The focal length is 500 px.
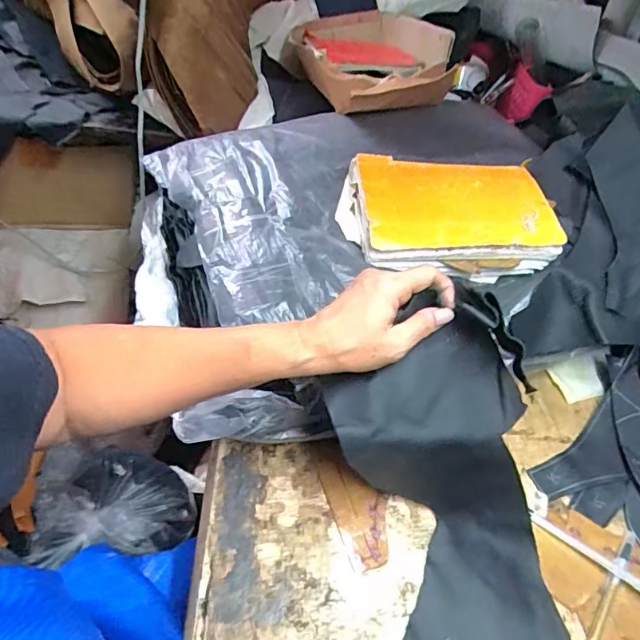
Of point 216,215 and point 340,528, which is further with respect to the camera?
point 216,215

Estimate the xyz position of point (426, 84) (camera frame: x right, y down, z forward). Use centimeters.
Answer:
(13.3, -29.4, 61.7)

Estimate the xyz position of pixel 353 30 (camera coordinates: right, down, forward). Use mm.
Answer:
(58, -495, 847)

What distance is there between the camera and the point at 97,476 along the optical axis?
3.394 feet

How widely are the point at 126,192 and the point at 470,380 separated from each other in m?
1.00

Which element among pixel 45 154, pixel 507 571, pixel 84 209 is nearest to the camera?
pixel 507 571

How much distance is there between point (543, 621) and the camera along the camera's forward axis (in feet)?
1.27

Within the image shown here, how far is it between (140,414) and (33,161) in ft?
3.00

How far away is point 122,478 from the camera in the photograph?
1.03m

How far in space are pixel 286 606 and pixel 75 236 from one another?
1046mm

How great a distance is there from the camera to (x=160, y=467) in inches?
42.03

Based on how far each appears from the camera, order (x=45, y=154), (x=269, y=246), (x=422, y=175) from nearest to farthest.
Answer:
(x=269, y=246), (x=422, y=175), (x=45, y=154)

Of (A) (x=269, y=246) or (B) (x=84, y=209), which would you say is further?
(B) (x=84, y=209)

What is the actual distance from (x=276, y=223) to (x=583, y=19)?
65.1 cm

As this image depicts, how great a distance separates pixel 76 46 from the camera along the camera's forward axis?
3.036 ft

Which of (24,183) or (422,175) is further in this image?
(24,183)

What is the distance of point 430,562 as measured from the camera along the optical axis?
0.42 meters

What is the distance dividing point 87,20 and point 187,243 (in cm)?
60.2

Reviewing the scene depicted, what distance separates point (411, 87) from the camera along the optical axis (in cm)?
61.4

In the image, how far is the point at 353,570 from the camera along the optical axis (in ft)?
1.37

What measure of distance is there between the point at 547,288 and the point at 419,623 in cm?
33.9

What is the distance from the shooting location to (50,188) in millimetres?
1104

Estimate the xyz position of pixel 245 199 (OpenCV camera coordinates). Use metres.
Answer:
(-0.081, -0.130, 0.536)
